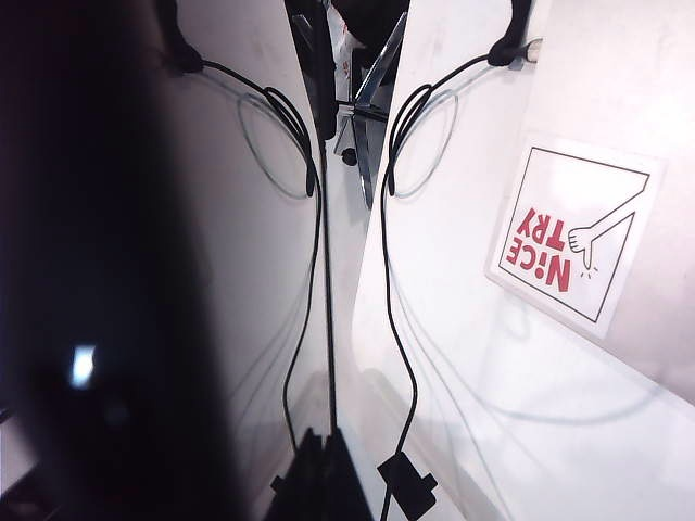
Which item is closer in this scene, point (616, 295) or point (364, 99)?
point (616, 295)

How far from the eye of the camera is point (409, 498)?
433 millimetres

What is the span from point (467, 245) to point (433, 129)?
110 millimetres

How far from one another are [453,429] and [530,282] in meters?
0.153

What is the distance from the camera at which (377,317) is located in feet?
1.635

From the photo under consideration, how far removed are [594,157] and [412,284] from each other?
21.1cm

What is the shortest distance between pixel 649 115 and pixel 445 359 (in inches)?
8.99

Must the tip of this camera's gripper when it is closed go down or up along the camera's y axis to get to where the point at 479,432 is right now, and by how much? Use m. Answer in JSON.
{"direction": "down", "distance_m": 0.087}

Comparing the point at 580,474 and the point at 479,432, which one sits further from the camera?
the point at 479,432

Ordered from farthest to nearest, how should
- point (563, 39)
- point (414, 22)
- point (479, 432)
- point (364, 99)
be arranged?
point (364, 99)
point (414, 22)
point (479, 432)
point (563, 39)

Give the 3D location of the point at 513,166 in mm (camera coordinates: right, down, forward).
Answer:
(98, -57, 305)

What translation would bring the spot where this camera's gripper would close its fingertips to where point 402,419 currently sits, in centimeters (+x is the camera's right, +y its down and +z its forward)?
(5.3, 11.1, 35.9)

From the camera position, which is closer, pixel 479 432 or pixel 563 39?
pixel 563 39

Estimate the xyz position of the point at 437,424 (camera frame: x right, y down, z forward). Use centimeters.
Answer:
(6.8, 13.6, 40.6)

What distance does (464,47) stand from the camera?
1.237 ft

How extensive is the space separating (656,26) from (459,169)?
16.8 cm

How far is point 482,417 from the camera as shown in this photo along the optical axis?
35.1 centimetres

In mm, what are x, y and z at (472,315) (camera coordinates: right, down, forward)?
(87, 41, 360)

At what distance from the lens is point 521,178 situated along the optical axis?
298 millimetres

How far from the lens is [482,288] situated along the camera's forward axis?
0.349 metres

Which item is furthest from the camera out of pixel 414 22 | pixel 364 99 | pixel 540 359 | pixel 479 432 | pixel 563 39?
pixel 364 99

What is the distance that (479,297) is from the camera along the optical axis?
35.3 cm

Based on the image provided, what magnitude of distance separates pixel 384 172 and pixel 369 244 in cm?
7.8

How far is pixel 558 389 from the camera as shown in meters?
0.287

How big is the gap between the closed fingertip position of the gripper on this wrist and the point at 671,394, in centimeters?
20.4

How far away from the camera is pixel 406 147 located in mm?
453
